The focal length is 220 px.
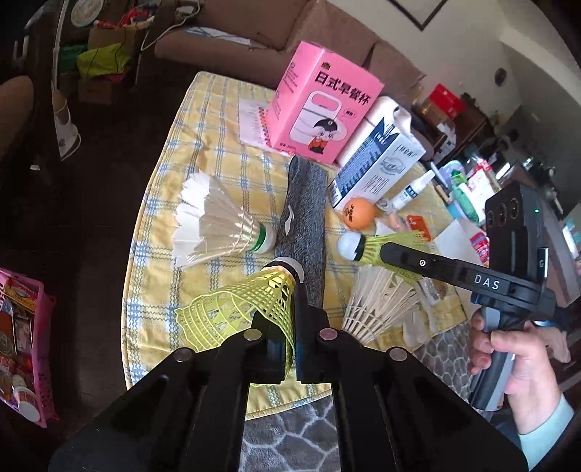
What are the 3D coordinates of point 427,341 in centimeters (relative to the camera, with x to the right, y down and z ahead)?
(18.3, 14.2, 22.8)

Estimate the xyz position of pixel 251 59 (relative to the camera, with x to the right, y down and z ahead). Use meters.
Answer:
(-0.152, -0.715, 0.704)

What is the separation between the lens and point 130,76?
665 mm

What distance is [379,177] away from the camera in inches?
9.73

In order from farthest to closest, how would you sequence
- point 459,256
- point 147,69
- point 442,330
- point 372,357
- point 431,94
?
point 431,94
point 147,69
point 459,256
point 442,330
point 372,357

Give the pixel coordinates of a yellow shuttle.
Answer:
(251, 309)

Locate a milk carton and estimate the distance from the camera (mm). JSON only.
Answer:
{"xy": [374, 163], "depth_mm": 226}

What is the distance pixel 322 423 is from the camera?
0.13 metres

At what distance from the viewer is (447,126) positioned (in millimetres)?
1697

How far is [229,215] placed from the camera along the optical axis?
0.14 metres

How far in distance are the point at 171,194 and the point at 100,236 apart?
1.685ft

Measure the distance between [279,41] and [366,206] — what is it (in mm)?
1402

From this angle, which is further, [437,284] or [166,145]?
[437,284]

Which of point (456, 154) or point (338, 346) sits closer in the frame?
point (338, 346)

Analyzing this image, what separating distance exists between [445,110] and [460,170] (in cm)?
164.9

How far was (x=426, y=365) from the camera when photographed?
0.672 ft

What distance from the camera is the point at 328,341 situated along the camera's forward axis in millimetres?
75

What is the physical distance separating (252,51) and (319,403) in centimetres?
106.9

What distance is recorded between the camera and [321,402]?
138mm
